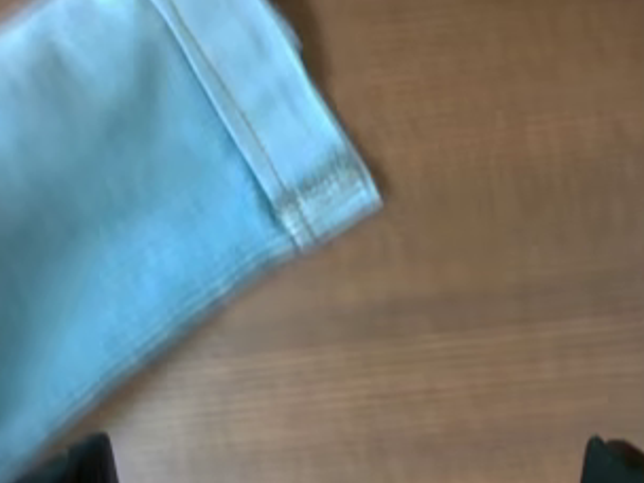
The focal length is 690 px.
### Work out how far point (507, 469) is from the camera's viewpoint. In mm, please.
225 millimeters

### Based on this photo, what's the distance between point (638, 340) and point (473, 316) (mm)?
54 millimeters

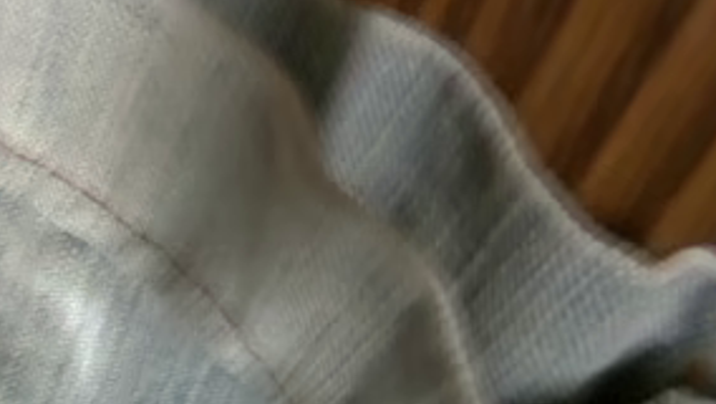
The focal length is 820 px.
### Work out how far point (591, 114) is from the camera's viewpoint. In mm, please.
72 millimeters

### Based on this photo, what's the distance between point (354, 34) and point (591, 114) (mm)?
22 millimeters

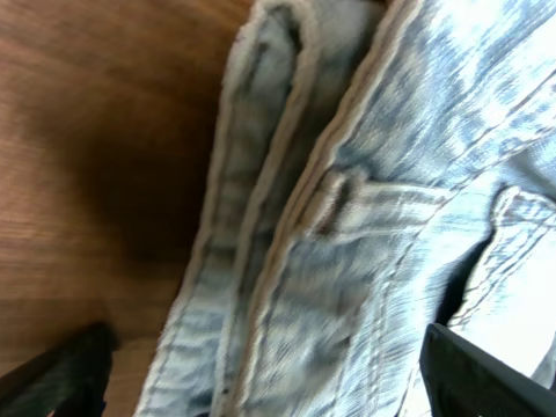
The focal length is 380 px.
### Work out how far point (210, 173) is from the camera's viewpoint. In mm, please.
90 millimeters

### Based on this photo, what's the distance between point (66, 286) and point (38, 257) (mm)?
10 millimeters

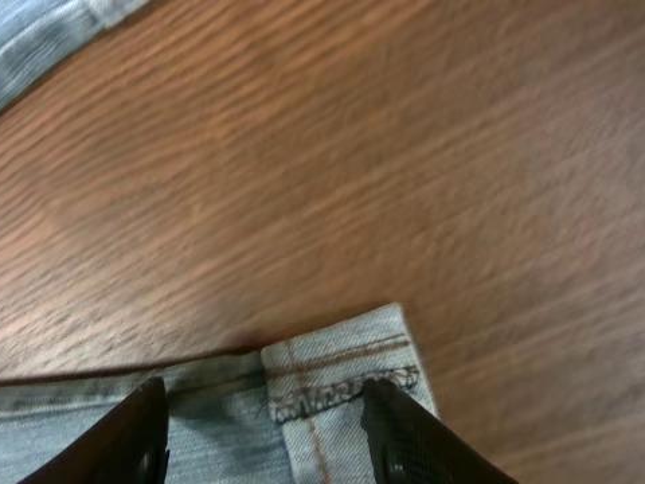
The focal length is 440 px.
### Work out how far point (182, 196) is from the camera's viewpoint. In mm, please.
112 millimeters

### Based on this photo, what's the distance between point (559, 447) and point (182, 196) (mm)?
106 millimeters

